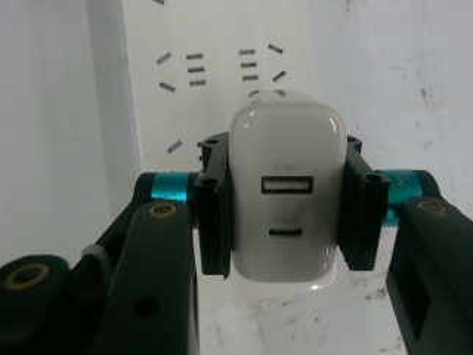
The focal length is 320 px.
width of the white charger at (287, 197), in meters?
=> It's about 0.031 m across.
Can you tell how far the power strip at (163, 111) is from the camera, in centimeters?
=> Approximately 15.1 cm.
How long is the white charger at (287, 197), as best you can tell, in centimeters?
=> 5.5 cm, roughly.
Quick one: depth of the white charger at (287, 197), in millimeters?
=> 94 mm from the camera.
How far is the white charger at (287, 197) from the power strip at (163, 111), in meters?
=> Looks like 0.085 m.
